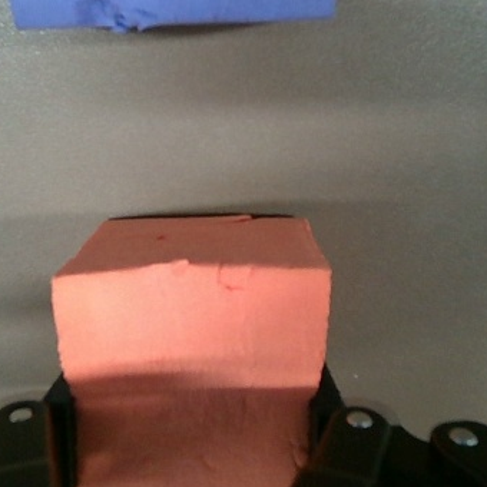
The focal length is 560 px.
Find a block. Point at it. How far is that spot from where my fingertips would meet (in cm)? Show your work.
Where the fingertips would meet: at (201, 387), depth ≈ 16.4 cm
Block: at (192, 318), depth ≈ 11.7 cm
Ahead = object depth - fingertip depth = 11.7 - 16.4 = -4.7 cm
Right of the fingertips ≈ 0.1 cm
Down from the fingertips ≈ -3.3 cm
Distance = √(ahead² + right² + down²) = √((-4.7)² + 0.1² + (-3.3)²) = 5.7 cm
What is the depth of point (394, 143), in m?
0.174
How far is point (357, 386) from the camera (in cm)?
19.8
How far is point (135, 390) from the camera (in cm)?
12.0
